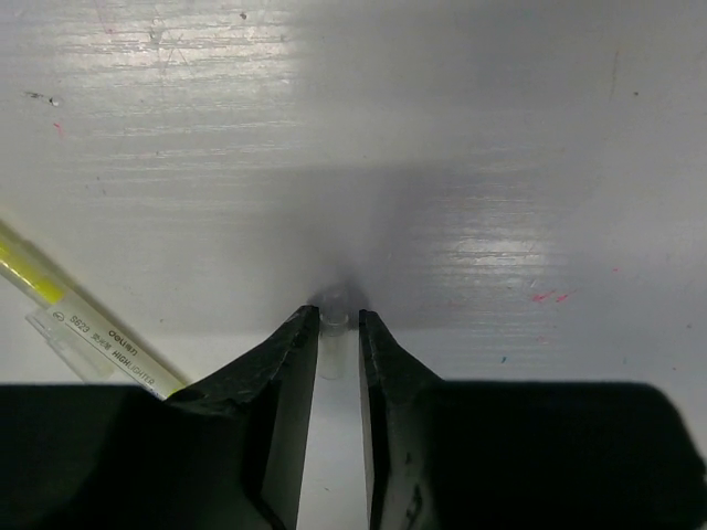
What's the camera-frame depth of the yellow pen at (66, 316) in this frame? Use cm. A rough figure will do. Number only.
15

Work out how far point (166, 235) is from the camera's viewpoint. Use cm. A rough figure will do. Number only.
14

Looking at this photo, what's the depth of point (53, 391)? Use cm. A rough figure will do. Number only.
3

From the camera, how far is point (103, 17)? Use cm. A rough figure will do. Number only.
11

